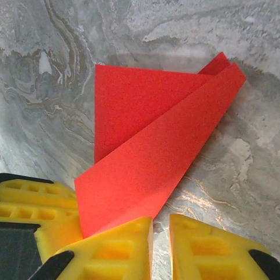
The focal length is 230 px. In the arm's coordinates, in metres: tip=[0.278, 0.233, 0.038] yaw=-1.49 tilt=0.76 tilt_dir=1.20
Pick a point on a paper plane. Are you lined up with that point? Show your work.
Paper plane: pixel (146, 146)
Spot straight below the gripper: (191, 207)
Error right in the picture: about -0.018 m
Error up in the picture: about 0.031 m
Picture right, in the arm's axes = (cos(yaw), sin(yaw)) = (cos(-1.49), sin(-1.49)) = (0.081, -0.997)
Picture up, in the arm's axes = (-sin(yaw), cos(yaw)) = (0.997, 0.081)
Move = error right * picture right + error up * picture up = -0.018 * (0.081, -0.997) + 0.031 * (0.997, 0.081) = (0.029, 0.020) m
New position = tip + move = (0.278, 0.233) + (0.029, 0.020) = (0.307, 0.253) m
Length of the move = sqrt(0.029^2 + 0.020^2) = 0.035 m
Lined up (within 0.02 m)? 0.035 >= 0.02, so no
